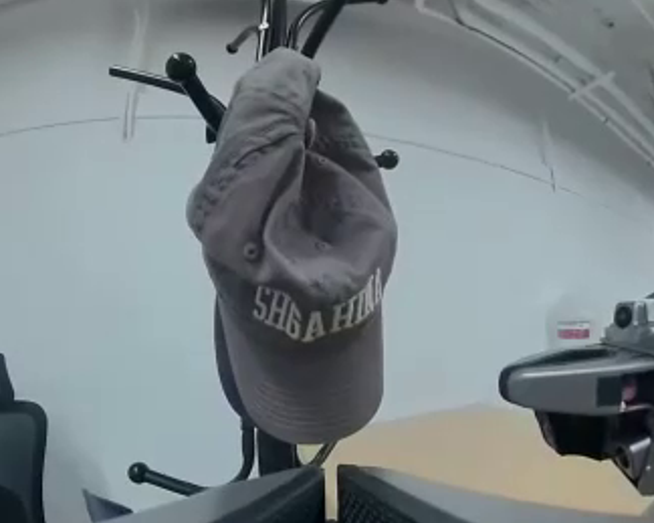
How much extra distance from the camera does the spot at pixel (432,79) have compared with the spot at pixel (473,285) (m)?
~0.28 metres

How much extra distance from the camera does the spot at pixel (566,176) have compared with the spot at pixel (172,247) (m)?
~0.90 metres

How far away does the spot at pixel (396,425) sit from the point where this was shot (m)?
~1.19 metres

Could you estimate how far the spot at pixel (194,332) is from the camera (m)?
~1.13 metres

